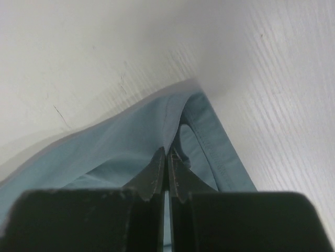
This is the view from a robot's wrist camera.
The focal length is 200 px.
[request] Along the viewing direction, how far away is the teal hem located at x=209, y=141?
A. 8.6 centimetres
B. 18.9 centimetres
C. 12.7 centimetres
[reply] B
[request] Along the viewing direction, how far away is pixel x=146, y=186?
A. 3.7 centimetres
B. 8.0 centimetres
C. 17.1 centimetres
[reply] B
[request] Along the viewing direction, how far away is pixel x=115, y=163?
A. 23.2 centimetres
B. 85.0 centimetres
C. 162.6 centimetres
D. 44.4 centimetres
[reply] A
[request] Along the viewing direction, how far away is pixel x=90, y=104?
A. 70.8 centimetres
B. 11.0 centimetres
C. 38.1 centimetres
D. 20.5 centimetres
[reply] D
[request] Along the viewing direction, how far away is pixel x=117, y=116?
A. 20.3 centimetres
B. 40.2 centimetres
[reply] A
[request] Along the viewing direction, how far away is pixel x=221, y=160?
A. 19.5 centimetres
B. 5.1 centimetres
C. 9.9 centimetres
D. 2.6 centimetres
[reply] A
